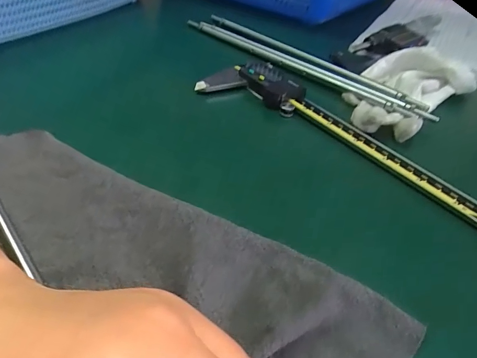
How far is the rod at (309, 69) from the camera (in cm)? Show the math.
Opposite edges: (200, 23), (438, 121)
Physical size ≈ 24.4 cm
Apparent size = √((438 − 200)² + (121 − 23)²) = 257 px
Focal length ≈ 380 px
Depth = focal length × physical size / apparent size = 380 × 24.4 / 257 = 36.1 cm
